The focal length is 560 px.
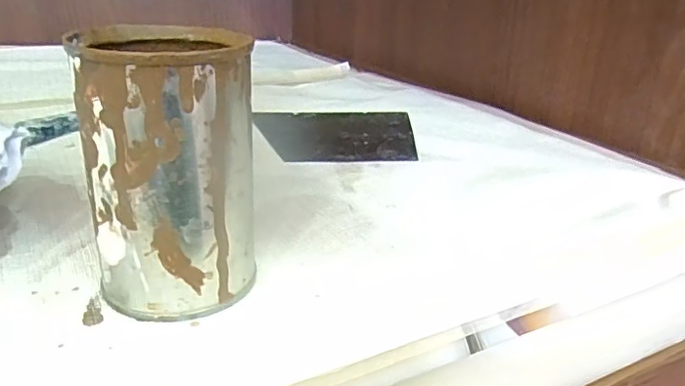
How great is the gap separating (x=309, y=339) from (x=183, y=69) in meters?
0.090

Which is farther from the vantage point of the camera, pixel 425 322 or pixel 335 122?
pixel 335 122

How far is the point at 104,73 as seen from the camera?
0.150 metres

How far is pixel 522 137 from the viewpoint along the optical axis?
0.359 m

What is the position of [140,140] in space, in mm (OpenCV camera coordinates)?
(-57, -15, 156)

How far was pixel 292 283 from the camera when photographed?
0.201 m

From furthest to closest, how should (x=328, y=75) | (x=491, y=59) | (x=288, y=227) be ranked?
(x=328, y=75)
(x=491, y=59)
(x=288, y=227)

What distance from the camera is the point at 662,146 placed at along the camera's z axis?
1.112 feet

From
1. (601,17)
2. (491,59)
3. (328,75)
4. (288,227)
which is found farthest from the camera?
(328,75)

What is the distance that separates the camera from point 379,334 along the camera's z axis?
7.08 inches

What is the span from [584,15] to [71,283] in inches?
13.63

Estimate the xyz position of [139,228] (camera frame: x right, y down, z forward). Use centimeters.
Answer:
(-6.1, 1.1, 16.8)

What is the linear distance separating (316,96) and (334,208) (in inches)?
8.46

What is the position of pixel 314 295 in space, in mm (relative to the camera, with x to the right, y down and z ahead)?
(-10, 36, 194)

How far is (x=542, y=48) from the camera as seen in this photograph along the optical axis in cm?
40.8

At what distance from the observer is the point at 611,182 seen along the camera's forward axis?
0.294 m

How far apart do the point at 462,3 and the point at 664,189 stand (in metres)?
0.257

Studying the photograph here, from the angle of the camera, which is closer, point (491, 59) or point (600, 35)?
point (600, 35)

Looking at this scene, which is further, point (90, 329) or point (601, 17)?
point (601, 17)

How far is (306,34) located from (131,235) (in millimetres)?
621

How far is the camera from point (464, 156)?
1.066 feet

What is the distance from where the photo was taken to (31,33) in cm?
63.7

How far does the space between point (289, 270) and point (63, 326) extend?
77 millimetres
